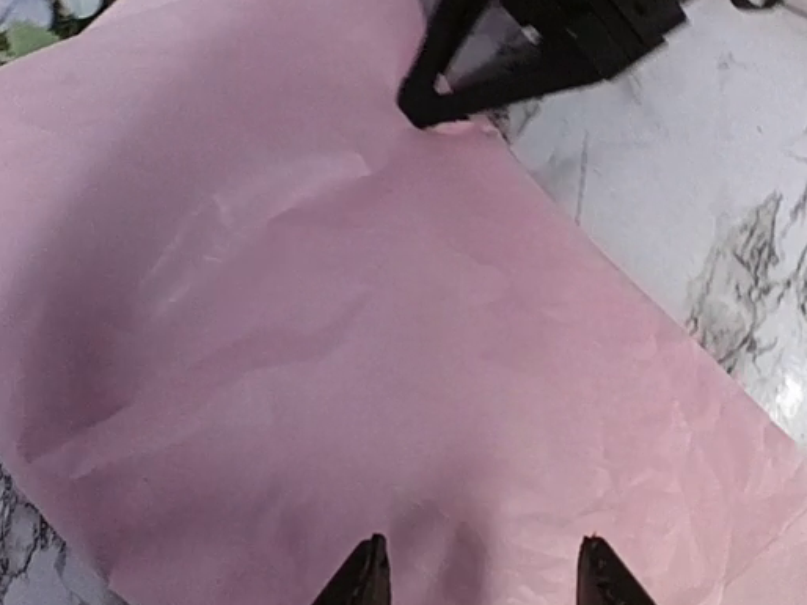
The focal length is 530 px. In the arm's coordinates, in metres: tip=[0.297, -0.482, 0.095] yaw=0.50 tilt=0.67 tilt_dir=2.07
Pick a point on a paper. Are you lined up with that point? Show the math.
Paper: pixel (281, 324)
Going straight down, the gripper lands at: (483, 500)
Gap right in the image ≈ -0.070 m
Gap up in the image ≈ 0.061 m
Image right, in the arm's axes = (cos(yaw), sin(yaw)) = (cos(0.50), sin(0.50)) = (0.878, 0.479)
Image up, in the arm's axes = (-sin(yaw), cos(yaw)) = (-0.479, 0.878)
Move = gap right × image right + gap up × image up = -0.070 × (0.878, 0.479) + 0.061 × (-0.479, 0.878) = (-0.091, 0.020) m
Target = tip + move = (0.297, -0.482) + (-0.091, 0.020) = (0.206, -0.462) m
Length of the move = √((-0.091)² + 0.020²) = 0.093 m
Lined up (within 0.02 m)? 0.093 ≥ 0.02, so no
